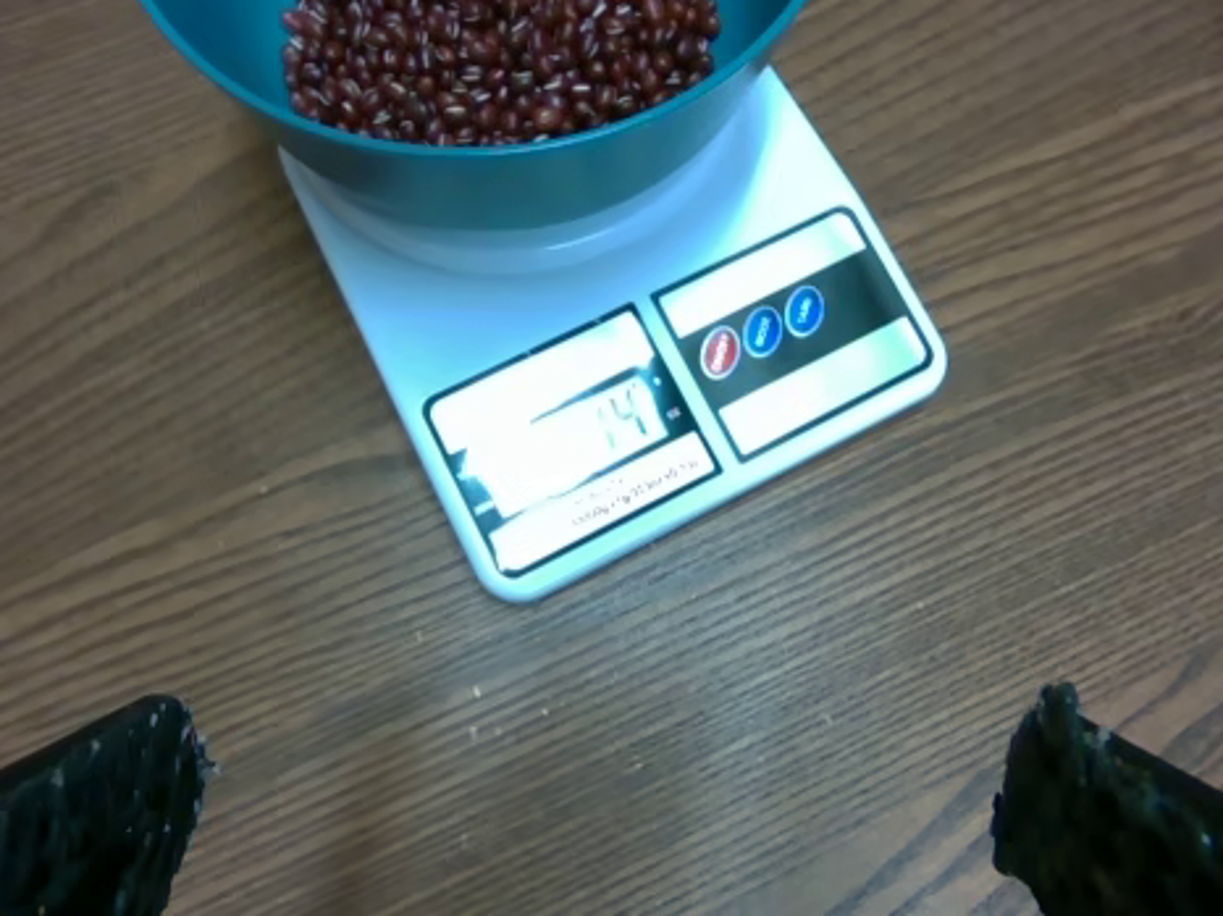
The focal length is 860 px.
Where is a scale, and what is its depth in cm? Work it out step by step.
Pixel: (633, 353)
Edges: (389, 387), (835, 164)
Size in the image = sqrt((835 - 389)**2 + (387 - 164)**2) = 499 px
Physical size ~ 15.1 cm
Depth = focal length * physical size / size in the image = 860 * 15.1 / 499 = 26.0 cm
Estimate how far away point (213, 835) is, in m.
0.23
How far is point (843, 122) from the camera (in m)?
0.29
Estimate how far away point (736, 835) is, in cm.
22.9
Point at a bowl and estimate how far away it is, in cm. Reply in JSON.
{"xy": [518, 185], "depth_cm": 18.7}
